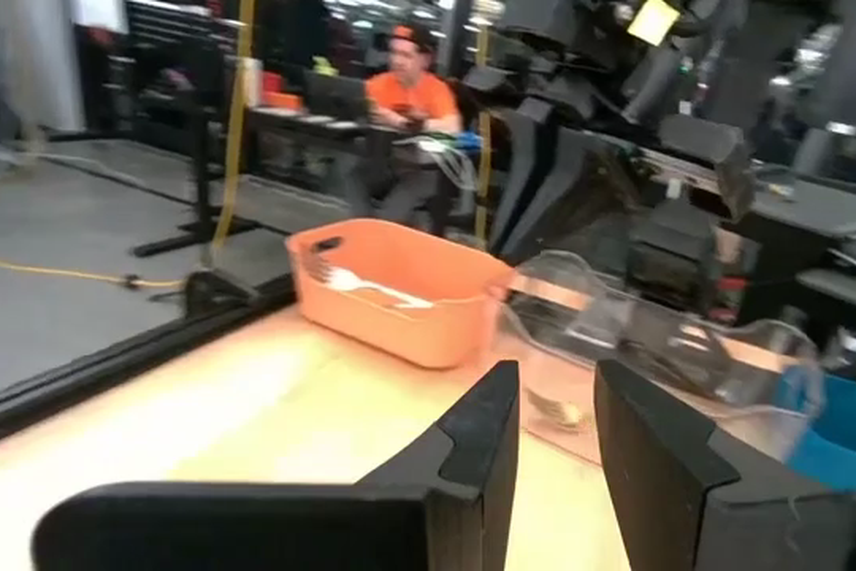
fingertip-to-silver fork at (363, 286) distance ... 43.6 cm
